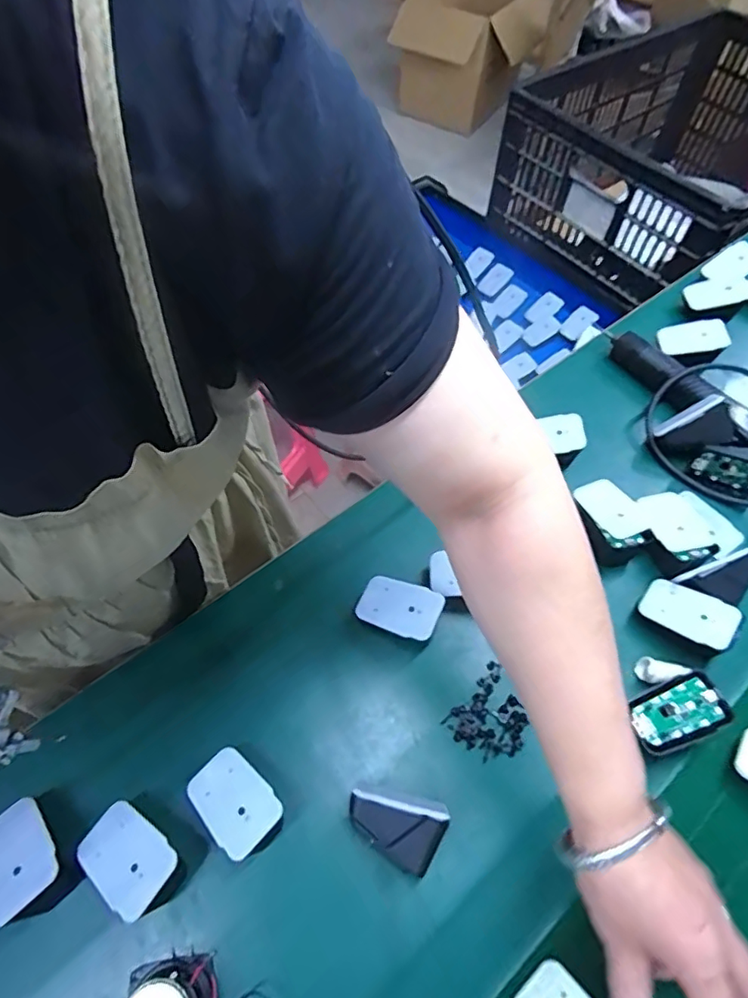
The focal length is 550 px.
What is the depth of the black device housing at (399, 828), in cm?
39.5
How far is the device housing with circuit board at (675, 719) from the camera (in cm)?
42.9
